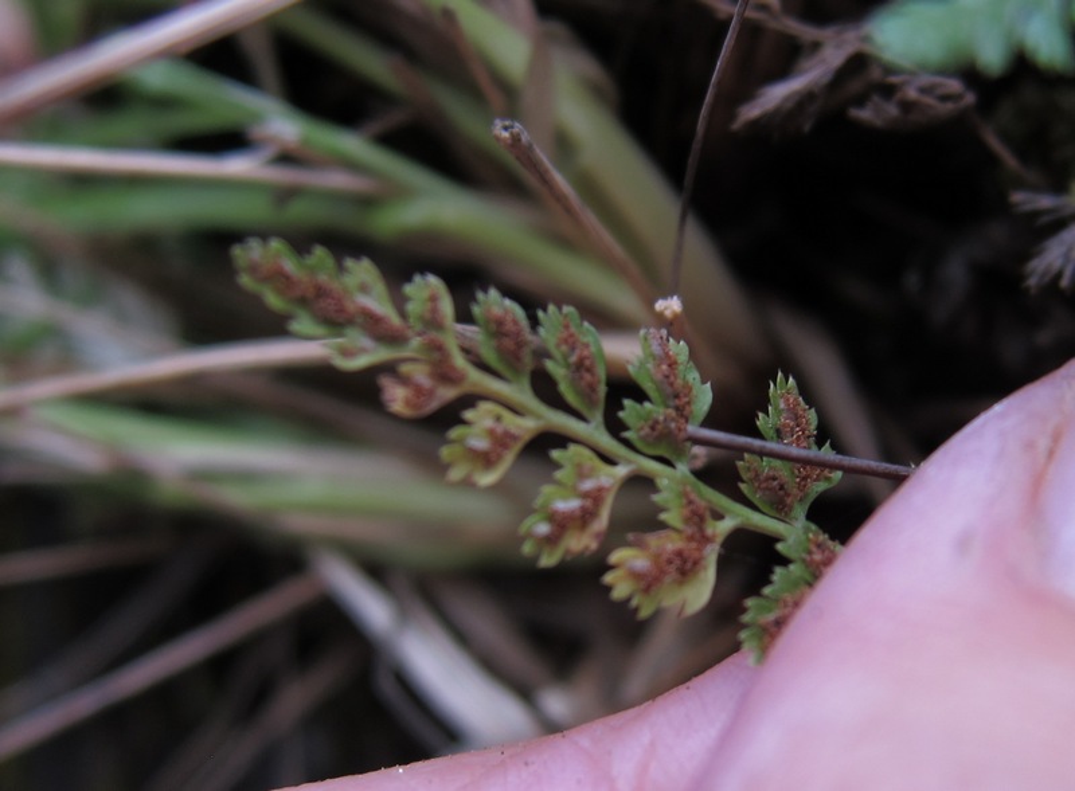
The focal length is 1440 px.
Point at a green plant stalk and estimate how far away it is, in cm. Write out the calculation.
Position in the image: (413, 181)
Edges: (151, 65), (647, 310)
Span in the image = √((647 - 151)² + (310 - 65)²) = 553 px
Real span ≈ 3.0 cm
Distance = focal length · real span / span in the image = 1440 · 3.0 / 553 = 7.8 cm
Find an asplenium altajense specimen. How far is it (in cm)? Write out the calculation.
Position in the image: (587, 433)
Edges: (243, 245), (824, 567)
Span in the image = √((824 - 243)² + (567 - 245)²) = 664 px
Real span ≈ 2.8 cm
Distance = focal length · real span / span in the image = 1440 · 2.8 / 664 = 6.1 cm
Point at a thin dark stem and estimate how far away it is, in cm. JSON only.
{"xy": [800, 453], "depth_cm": 5.8}
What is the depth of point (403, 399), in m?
0.061
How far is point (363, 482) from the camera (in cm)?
9.4
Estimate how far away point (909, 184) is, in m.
0.083
